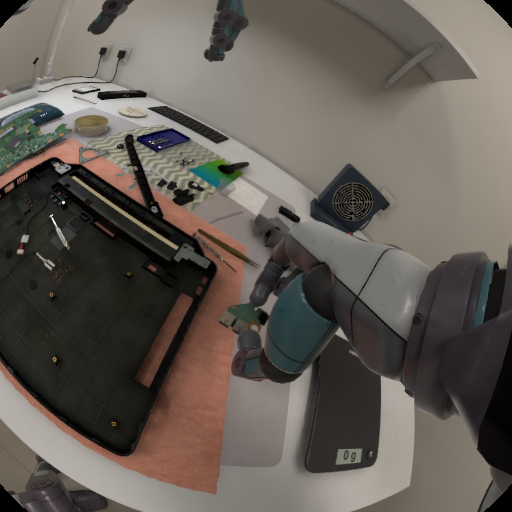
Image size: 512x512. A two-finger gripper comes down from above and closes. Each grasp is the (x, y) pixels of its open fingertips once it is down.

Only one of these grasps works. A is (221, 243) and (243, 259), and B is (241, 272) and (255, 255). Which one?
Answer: B

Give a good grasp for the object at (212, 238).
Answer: [[230, 261], [234, 242]]

